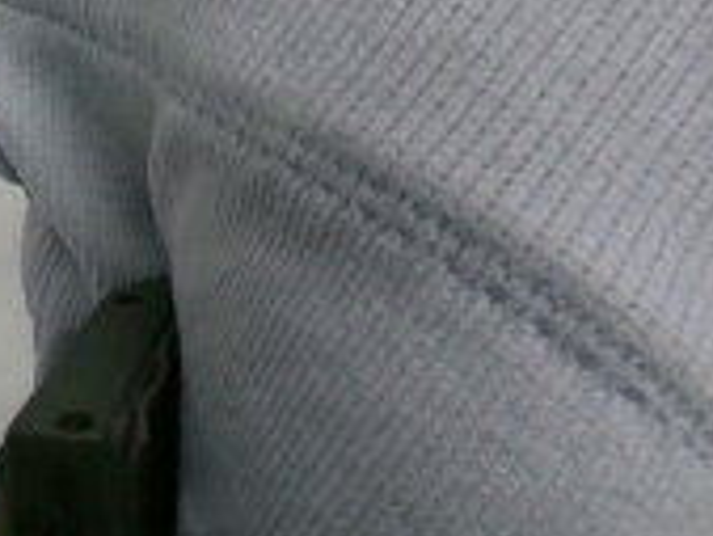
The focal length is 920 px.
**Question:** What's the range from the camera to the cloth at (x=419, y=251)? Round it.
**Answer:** Around 3 in.

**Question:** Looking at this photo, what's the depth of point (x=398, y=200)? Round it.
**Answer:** Around 3 in.

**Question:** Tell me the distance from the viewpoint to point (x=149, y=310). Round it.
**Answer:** Around 4 in.

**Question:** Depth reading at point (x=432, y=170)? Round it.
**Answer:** Around 3 in.

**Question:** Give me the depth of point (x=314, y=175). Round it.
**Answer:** Around 3 in.

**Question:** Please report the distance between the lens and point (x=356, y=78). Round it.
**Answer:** Around 3 in.

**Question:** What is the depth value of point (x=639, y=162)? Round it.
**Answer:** Around 3 in.

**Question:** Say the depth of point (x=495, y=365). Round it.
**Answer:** Around 3 in.

